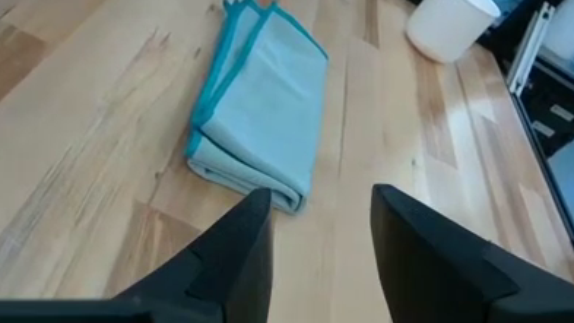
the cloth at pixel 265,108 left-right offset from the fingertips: 0.019 meters to the left
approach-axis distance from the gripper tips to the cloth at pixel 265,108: 0.239 meters
